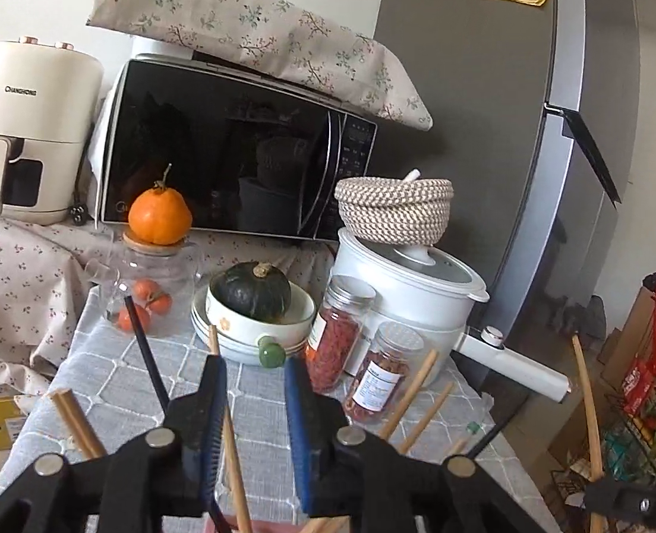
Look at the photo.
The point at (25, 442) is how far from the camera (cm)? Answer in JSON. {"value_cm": 21.4}
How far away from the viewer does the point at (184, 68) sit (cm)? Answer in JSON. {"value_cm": 41.9}
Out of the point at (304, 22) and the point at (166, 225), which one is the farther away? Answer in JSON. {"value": "point at (304, 22)"}
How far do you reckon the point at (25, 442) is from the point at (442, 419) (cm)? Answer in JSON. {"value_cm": 50.0}
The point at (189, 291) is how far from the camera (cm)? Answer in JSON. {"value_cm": 49.8}
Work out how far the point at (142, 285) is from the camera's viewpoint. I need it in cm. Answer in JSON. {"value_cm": 48.7}
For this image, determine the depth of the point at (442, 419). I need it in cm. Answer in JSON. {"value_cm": 46.6}
